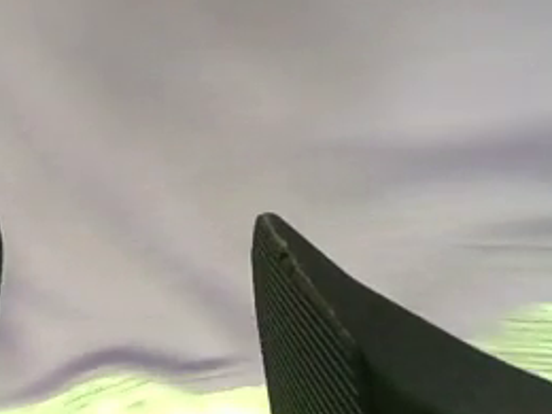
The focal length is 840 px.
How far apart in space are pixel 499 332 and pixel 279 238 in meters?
0.135

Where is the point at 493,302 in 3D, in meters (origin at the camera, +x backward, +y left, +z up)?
(-0.243, -0.058, -0.025)

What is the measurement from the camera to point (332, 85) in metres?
0.208

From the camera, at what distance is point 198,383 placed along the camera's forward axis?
29.3cm

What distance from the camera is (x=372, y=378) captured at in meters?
0.082

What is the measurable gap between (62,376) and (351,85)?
0.168 m

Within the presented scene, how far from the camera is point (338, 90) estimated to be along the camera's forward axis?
0.209 meters

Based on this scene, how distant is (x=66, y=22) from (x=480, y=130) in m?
0.107

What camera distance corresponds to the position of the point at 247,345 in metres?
0.275

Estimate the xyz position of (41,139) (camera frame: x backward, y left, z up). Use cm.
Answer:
(-23.7, 6.9, 2.0)

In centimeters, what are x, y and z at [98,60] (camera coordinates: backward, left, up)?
(-21.6, 4.7, 3.9)

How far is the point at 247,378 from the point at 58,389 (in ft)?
0.256

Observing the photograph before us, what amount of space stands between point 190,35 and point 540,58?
0.081m

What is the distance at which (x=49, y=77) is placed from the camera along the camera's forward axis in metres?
0.223

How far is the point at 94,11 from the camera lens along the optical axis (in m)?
0.207

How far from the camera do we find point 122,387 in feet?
0.997

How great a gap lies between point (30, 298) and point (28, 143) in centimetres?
6.8

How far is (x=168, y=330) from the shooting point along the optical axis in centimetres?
27.8
